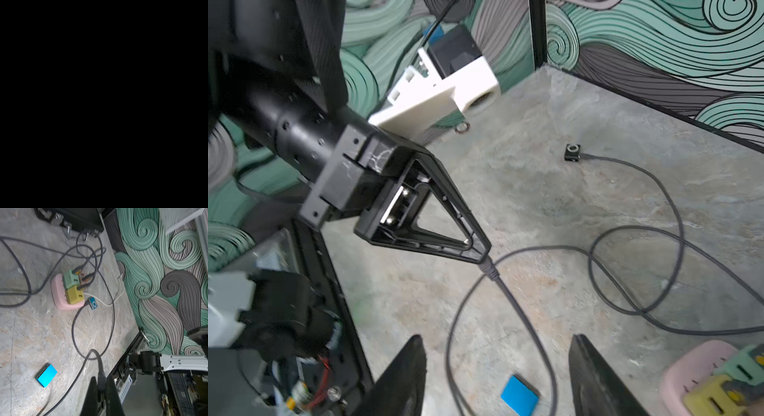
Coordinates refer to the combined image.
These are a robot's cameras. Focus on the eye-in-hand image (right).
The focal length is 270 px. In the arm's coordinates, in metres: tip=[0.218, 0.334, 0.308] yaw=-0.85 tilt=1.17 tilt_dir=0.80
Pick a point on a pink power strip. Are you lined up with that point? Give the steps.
Pink power strip: pixel (681, 378)
Where the gripper would land, going straight down: (540, 414)
Error right in the picture ≈ 0.160 m
Error up in the picture ≈ 0.027 m
Picture right, in the arm's axes = (cos(yaw), sin(yaw)) = (cos(-0.85), sin(-0.85)) = (0.660, -0.751)
Picture up, in the arm's axes = (-sin(yaw), cos(yaw)) = (0.751, 0.660)
Move = error right × picture right + error up × picture up = 0.160 × (0.660, -0.751) + 0.027 × (0.751, 0.660) = (0.126, -0.102) m
Target = tip + move = (0.218, 0.334) + (0.126, -0.102) = (0.344, 0.232) m
Distance to move = √(0.126² + (-0.102)²) = 0.162 m
Lined up (within 0.02 m)? 0.162 ≥ 0.02, so no
